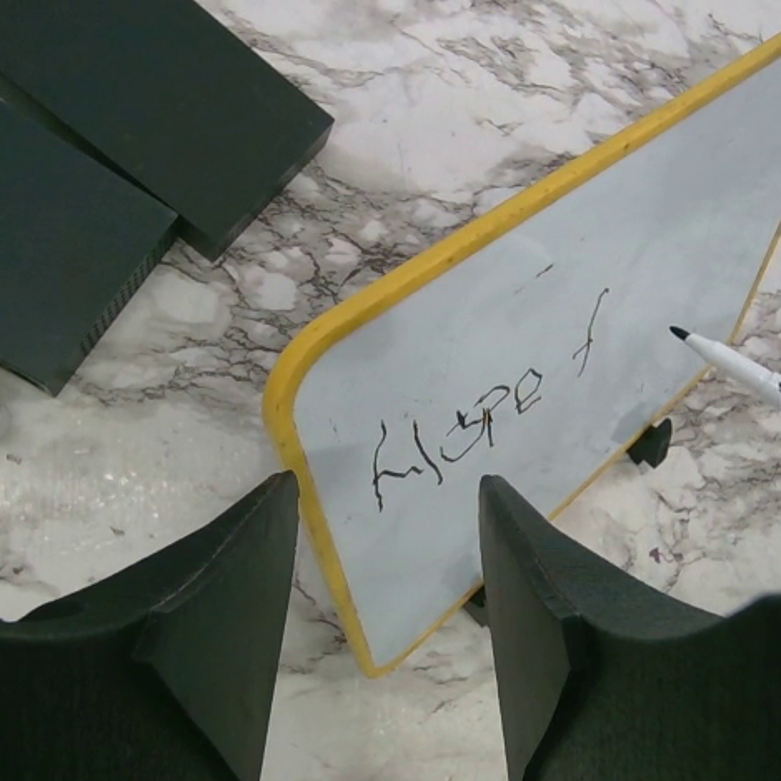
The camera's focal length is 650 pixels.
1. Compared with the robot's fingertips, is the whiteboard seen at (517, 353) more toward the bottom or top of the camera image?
The whiteboard seen at (517, 353) is nearer the top of the camera image than the robot's fingertips.
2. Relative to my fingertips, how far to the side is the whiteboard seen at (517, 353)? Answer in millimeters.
It's 39 millimeters to the right.
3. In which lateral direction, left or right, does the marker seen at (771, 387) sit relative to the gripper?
Right, no doubt.
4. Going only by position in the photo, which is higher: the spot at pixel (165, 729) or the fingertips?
In the photo, the fingertips appear higher than the spot at pixel (165, 729).
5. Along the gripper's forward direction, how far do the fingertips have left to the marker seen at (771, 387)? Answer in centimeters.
Approx. 6.1 centimeters.
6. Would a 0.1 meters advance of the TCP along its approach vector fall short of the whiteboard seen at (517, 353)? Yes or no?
No
